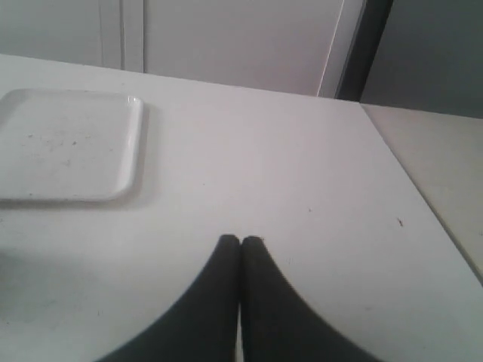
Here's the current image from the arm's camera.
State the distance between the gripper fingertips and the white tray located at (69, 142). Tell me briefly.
Distance from the fingertips to the white tray: 0.43 metres.

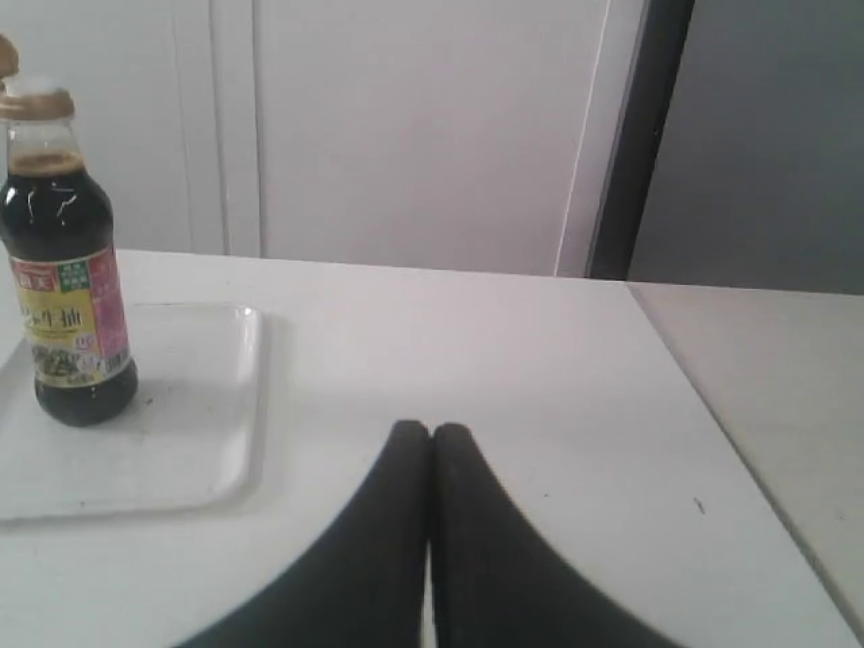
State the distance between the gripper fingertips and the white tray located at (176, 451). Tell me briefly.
Distance from the fingertips to the white tray: 0.40 metres.

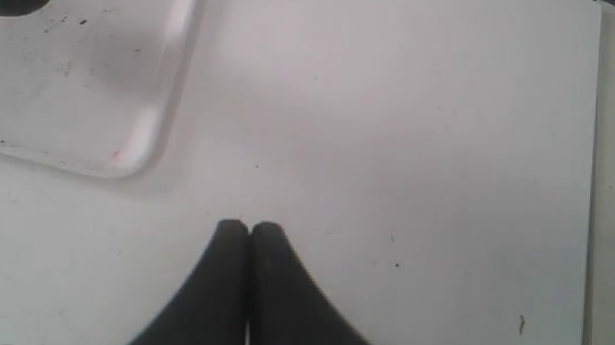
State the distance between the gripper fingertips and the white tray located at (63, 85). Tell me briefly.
Distance from the fingertips to the white tray: 0.33 metres.

